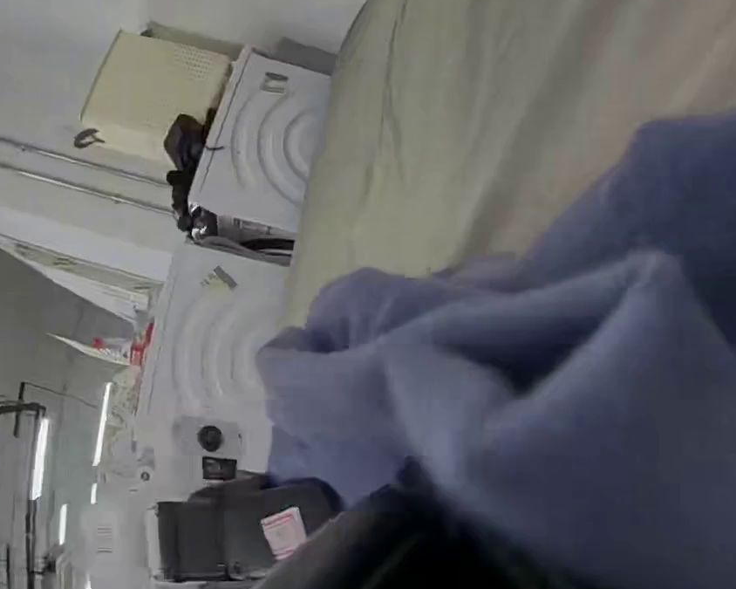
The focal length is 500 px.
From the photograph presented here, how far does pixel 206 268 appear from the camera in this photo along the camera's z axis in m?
1.328

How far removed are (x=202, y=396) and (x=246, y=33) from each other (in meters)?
1.215

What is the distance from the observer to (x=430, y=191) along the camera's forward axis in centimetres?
24.4

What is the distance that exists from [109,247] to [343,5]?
1697 mm

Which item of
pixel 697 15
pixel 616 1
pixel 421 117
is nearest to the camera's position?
pixel 697 15

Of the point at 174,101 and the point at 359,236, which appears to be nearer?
the point at 359,236

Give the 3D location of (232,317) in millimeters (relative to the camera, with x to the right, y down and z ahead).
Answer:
(-365, 65, 1314)

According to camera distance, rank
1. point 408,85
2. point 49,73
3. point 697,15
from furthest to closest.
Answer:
point 49,73 > point 408,85 > point 697,15

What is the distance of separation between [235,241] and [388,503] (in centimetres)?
144.1

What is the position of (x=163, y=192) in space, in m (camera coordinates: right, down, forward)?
(-0.983, -0.453, 2.222)

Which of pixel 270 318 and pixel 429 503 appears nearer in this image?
pixel 429 503

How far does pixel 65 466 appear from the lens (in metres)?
4.722

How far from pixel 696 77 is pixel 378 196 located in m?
0.300

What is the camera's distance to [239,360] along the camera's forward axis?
1301 mm

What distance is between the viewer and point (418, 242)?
249 millimetres

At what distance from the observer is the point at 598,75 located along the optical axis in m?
0.114

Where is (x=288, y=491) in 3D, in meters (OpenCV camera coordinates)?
(-0.034, 0.079, 0.190)

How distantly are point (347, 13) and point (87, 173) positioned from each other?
1514mm

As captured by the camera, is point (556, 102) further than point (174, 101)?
No

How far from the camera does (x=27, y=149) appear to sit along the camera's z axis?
2059 millimetres

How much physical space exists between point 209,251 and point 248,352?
0.959 feet

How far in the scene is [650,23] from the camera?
9.3 cm

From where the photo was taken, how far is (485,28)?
0.683 ft
